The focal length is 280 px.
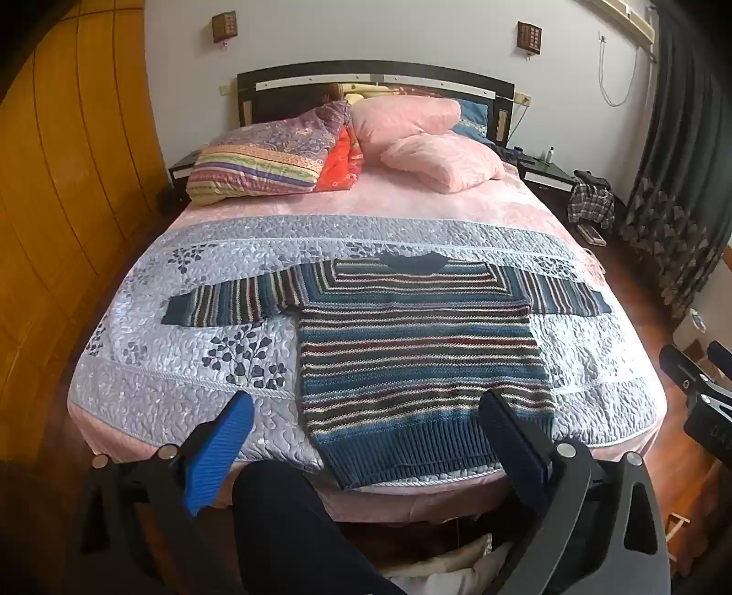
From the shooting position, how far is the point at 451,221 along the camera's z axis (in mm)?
933

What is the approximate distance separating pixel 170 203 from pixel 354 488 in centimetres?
270.4

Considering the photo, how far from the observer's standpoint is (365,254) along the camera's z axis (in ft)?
2.564

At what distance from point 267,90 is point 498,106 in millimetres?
1689

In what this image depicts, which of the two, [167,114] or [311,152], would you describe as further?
[167,114]

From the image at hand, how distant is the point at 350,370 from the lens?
20.82 inches

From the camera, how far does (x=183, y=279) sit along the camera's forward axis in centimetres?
70.0

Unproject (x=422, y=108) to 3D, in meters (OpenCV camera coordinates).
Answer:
(0.272, -0.969, 1.070)

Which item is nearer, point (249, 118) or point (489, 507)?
point (489, 507)

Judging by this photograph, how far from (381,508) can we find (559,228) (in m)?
1.267

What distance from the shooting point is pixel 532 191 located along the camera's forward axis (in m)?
1.671

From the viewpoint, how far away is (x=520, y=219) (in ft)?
3.277

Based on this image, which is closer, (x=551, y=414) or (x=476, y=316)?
(x=551, y=414)

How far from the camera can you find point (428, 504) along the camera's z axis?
0.479m

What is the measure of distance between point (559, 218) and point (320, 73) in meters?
2.214

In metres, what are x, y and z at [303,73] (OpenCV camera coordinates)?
(-0.433, -1.650, 1.390)

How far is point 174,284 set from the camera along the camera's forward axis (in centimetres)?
68.5

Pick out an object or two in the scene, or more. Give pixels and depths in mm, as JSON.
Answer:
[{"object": "quilted lilac bedspread", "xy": [137, 366], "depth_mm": 494}]
